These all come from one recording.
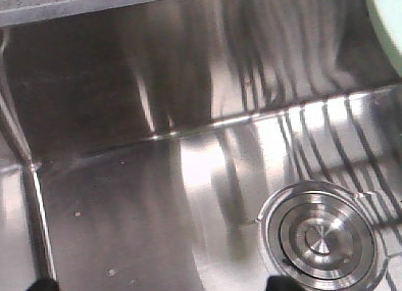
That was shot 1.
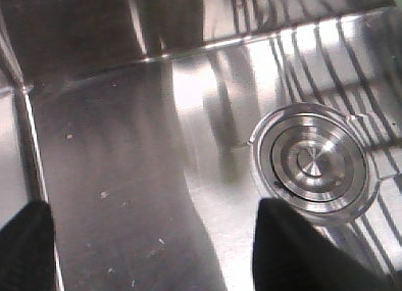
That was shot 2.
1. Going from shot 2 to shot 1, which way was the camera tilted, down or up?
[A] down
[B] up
[B]
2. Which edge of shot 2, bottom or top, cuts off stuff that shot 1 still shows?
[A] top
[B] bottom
[A]
